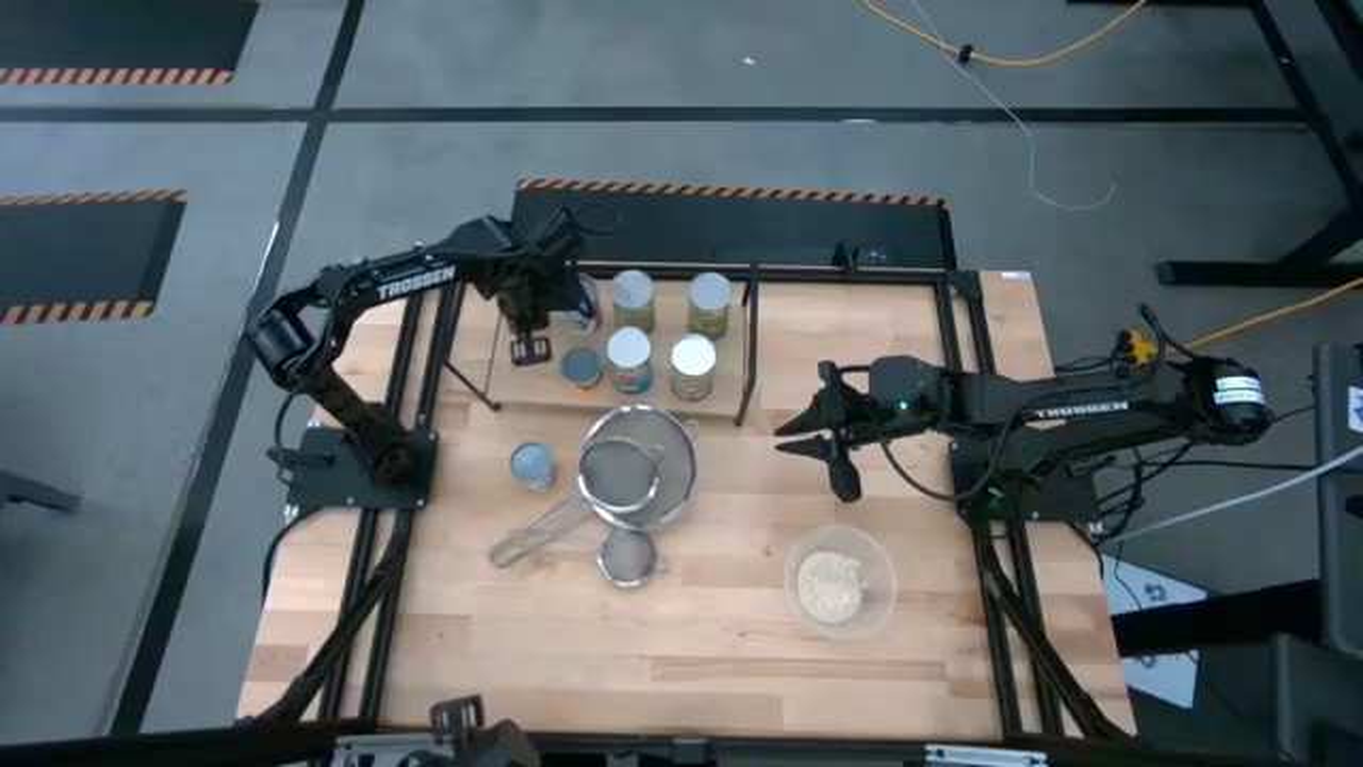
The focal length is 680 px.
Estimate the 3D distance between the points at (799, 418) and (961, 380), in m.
0.207
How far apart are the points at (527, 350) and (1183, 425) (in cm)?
78.7
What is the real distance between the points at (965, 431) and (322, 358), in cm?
70.9
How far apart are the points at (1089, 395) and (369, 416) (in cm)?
85.0
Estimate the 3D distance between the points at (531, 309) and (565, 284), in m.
0.060
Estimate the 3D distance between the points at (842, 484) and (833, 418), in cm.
8.2
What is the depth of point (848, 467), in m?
0.827
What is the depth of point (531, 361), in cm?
95.0
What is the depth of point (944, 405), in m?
0.787
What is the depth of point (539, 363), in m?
0.959
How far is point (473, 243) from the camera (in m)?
0.784
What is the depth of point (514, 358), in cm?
94.9
